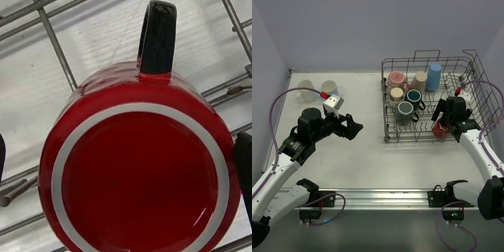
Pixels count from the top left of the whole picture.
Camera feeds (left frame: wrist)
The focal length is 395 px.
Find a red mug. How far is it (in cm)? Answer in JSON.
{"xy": [137, 188], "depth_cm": 15.5}
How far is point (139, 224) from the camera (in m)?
0.156
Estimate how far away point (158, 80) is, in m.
0.156
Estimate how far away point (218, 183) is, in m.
0.152
